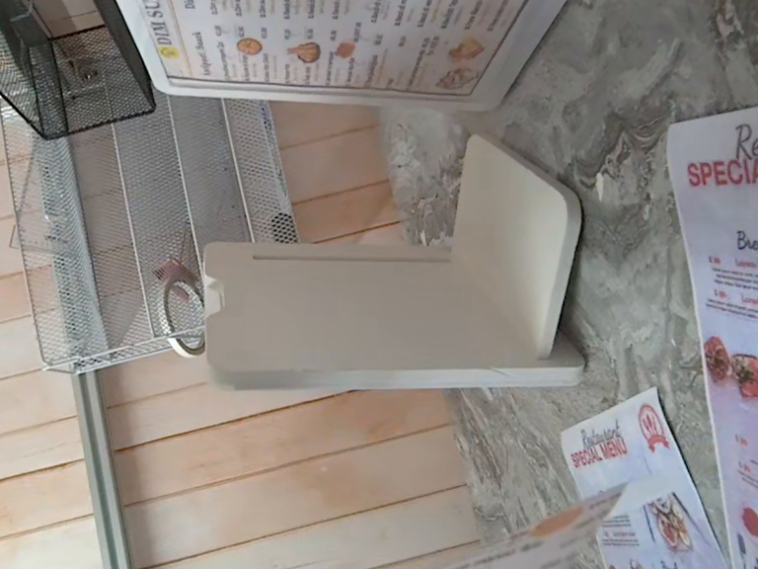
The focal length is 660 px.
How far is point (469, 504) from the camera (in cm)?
81.7
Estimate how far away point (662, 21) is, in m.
0.253
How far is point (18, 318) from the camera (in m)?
0.868
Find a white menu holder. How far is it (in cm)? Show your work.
Pixel: (341, 319)
Opposite edges: (203, 266), (571, 260)
Span in pixels = √((571 − 203)² + (266 − 260)²) = 368 px
Actual span ≈ 24.2 cm
Depth = focal length × actual span / span in pixels = 660 × 24.2 / 368 = 43.4 cm
